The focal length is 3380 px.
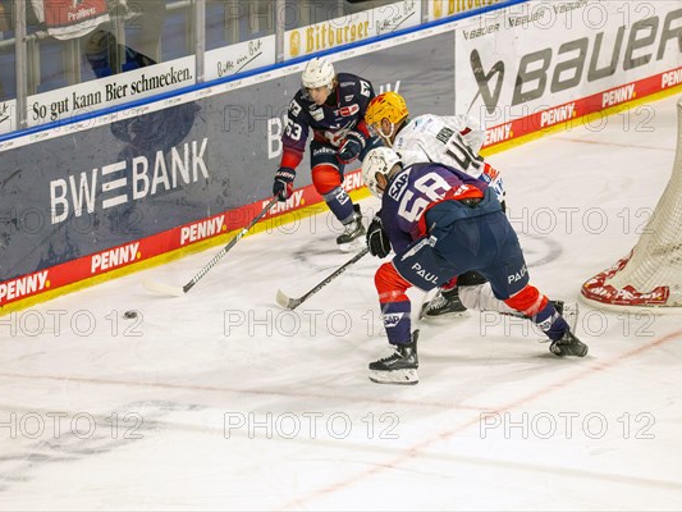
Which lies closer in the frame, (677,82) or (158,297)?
(158,297)

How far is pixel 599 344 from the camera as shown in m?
16.1

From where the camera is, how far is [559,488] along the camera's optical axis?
43.0ft

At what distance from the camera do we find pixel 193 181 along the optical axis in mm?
19191

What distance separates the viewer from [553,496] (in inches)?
511

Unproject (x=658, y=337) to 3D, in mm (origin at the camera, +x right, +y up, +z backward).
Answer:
(1525, -391, -16226)

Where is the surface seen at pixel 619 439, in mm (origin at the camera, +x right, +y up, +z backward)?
(1157, -762, -14008)

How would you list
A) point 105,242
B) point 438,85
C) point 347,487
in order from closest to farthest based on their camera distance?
point 347,487
point 105,242
point 438,85

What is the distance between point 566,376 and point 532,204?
5140 millimetres

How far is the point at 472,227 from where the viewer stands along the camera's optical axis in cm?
1488

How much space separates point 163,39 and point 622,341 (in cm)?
383

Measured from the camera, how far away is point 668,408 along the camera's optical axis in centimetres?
1457

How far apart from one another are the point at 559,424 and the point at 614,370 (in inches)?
47.2

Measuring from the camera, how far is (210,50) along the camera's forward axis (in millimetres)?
19251

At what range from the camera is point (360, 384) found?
1538 cm

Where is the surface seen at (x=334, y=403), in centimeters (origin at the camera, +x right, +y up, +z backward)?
(-3, -65, -1492)

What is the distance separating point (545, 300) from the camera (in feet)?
50.5

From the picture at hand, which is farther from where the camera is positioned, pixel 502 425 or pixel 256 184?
pixel 256 184

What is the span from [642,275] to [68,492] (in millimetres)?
4513

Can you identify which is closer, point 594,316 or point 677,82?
point 594,316

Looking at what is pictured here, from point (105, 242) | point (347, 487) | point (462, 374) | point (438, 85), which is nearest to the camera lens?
point (347, 487)

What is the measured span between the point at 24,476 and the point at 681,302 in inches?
171

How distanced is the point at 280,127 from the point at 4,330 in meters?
3.48
